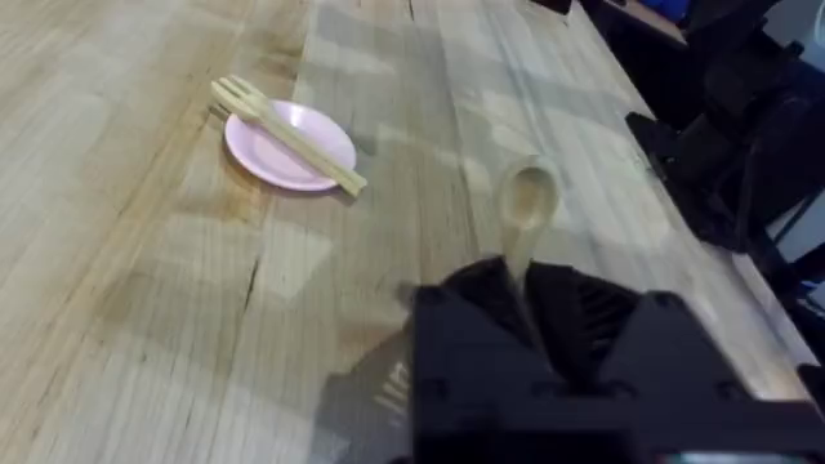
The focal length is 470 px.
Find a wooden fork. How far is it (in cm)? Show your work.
Pixel: (236, 94)
Edge pixels: (217, 80), (361, 188)
Size in the image = sqrt((361 - 217)^2 + (188 - 80)^2) = 180 px
Physical size: about 11.0 cm
Distance from the camera = focal length * physical size / size in the image = 470 * 11.0 / 180 = 28.7 cm
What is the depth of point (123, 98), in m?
0.272
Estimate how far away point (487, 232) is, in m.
0.322
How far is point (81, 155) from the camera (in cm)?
23.6
